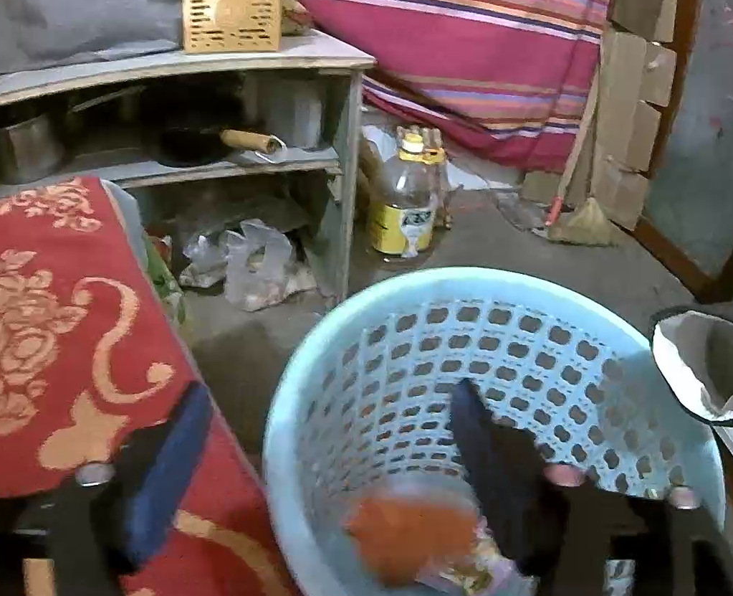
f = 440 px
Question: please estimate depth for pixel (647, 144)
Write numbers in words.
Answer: one hundred twenty-six centimetres

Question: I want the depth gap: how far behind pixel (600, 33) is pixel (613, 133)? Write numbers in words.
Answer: nineteen centimetres

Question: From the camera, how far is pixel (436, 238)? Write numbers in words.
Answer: one hundred twenty-five centimetres

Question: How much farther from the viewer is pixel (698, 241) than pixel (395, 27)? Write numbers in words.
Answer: twenty-nine centimetres

